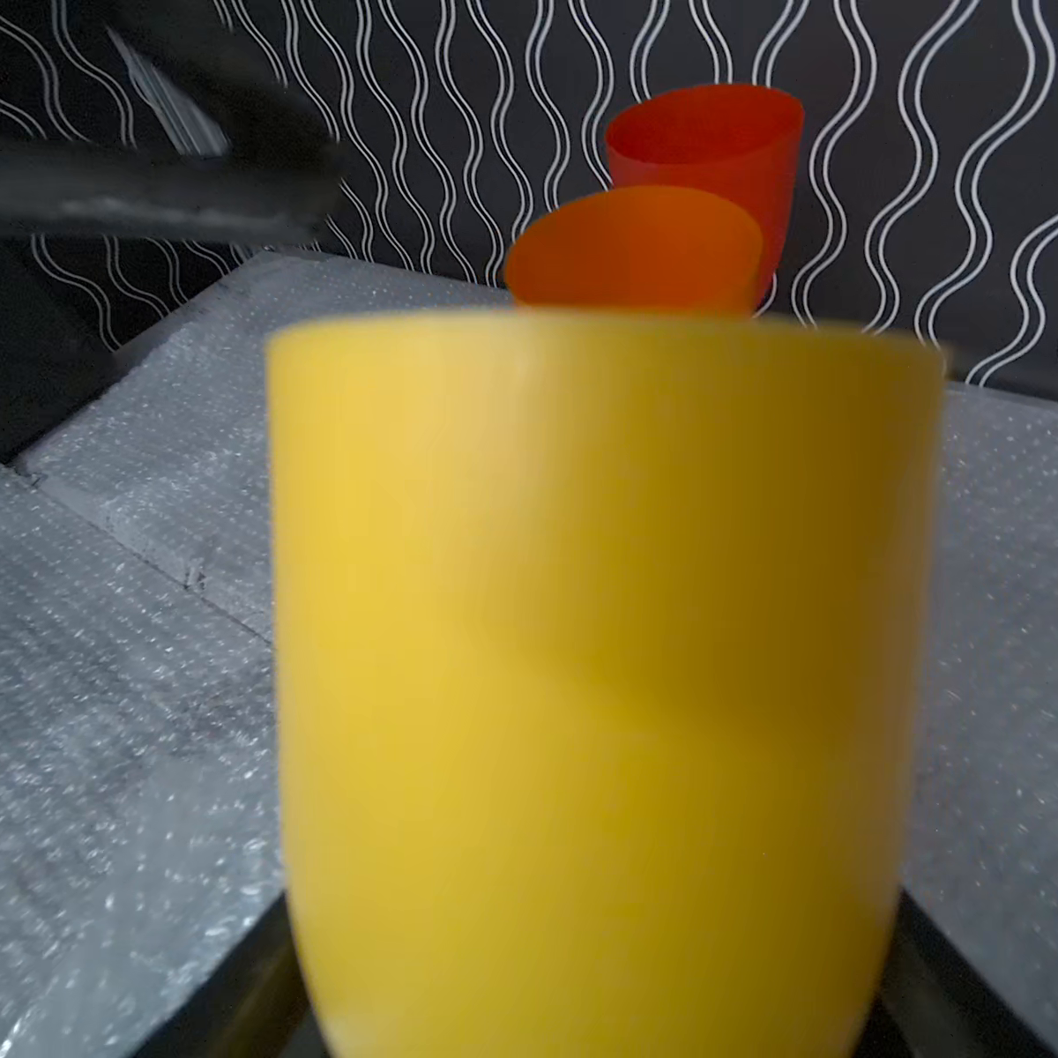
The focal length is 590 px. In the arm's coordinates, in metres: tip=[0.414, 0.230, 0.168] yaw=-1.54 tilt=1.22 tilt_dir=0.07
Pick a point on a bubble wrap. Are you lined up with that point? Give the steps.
Bubble wrap: at (33, 791)
Where the gripper would land, going straight down: (658, 997)
Offset right in the picture ≈ -0.292 m
Offset up in the picture ≈ 0.073 m
Picture right, in the arm's axes = (cos(yaw), sin(yaw)) = (cos(-1.54), sin(-1.54)) = (0.031, -1.000)
Picture up, in the arm's axes = (-sin(yaw), cos(yaw)) = (1.000, 0.031)
Move = offset right × picture right + offset up × picture up = -0.292 × (0.031, -1.000) + 0.073 × (1.000, 0.031) = (0.064, 0.294) m
Target = tip + move = (0.414, 0.230) + (0.064, 0.294) = (0.478, 0.524) m
Length of the move = √(0.064² + 0.294²) = 0.301 m
Lined up (within 0.02 m)? 0.301 ≥ 0.02, so no
